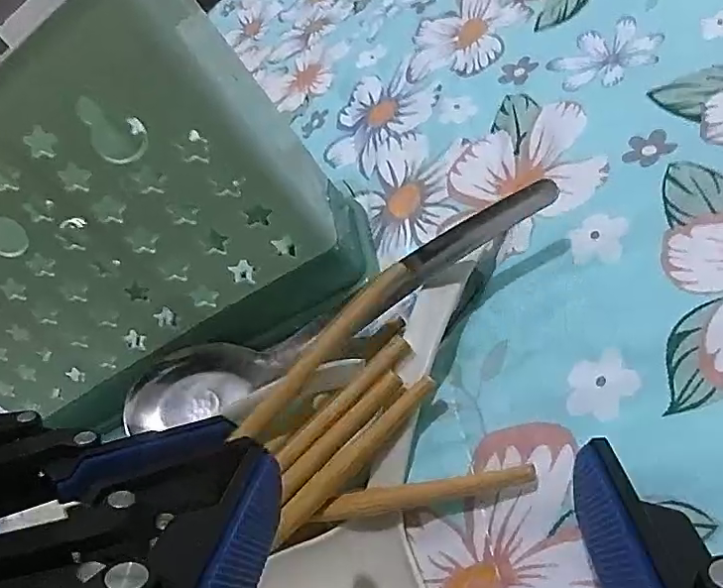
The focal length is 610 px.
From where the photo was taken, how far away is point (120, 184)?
0.600ft

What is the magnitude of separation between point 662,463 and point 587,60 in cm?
17.0

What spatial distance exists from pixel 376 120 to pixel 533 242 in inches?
4.91

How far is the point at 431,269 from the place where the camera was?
17.8 cm

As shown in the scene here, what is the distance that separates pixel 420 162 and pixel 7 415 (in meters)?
0.183

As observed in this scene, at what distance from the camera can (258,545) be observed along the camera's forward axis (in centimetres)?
10.4

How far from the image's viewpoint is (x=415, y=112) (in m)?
0.266

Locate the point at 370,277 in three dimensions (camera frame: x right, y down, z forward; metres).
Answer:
(0.003, -0.006, 0.224)

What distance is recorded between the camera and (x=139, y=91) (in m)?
0.162

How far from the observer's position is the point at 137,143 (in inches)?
6.84

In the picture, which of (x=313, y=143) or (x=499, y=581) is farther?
(x=313, y=143)

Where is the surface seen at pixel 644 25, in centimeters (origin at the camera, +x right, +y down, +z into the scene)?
(11.6, -11.5, 21.9)

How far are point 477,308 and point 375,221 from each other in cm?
7.6

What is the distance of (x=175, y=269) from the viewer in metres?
0.211

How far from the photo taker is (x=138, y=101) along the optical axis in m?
0.164

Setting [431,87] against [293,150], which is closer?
[293,150]

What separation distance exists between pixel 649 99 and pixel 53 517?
0.226 m

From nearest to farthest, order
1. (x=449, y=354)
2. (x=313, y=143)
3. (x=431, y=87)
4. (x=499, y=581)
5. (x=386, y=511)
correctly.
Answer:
(x=499, y=581), (x=386, y=511), (x=449, y=354), (x=431, y=87), (x=313, y=143)

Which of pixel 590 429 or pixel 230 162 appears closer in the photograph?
pixel 590 429

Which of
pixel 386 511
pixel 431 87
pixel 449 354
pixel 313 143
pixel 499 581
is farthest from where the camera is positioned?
pixel 313 143

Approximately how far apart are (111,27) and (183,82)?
2.8 centimetres

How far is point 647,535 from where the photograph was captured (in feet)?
0.276

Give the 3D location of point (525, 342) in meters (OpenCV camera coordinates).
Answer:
(0.045, 0.013, 0.164)
